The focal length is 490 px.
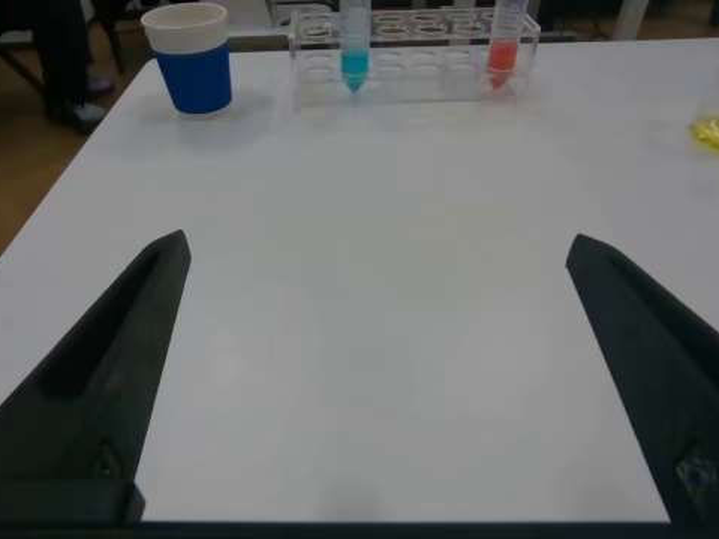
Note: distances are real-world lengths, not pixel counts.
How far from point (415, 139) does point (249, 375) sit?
27.7cm

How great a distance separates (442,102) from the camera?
1.650 ft

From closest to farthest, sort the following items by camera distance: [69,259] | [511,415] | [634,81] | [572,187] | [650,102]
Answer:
1. [511,415]
2. [69,259]
3. [572,187]
4. [650,102]
5. [634,81]

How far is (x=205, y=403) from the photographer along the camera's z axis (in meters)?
0.25

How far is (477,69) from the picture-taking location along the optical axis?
0.52 metres

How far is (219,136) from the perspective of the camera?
45.2cm

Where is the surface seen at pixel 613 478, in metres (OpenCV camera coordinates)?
(0.116, 0.096, 0.225)

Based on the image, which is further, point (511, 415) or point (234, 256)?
point (234, 256)

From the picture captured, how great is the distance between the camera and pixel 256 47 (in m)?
1.97

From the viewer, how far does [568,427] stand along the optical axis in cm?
24.3

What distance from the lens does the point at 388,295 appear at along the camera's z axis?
0.31 meters

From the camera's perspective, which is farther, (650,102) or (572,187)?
(650,102)

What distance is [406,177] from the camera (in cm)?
40.2

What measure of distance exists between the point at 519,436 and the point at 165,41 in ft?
1.36

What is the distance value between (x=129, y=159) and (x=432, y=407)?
1.132 feet

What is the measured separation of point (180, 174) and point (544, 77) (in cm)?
41.1

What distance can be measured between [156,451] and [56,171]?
1872 millimetres

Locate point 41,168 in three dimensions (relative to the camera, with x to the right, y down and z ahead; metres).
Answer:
(-1.193, -0.379, 1.752)

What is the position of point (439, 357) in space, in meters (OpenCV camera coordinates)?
(0.045, 0.049, 0.273)

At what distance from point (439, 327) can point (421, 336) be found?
0.51 inches

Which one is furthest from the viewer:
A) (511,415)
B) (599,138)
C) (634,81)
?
(634,81)

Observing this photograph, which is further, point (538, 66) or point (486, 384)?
point (538, 66)

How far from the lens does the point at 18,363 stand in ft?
0.88
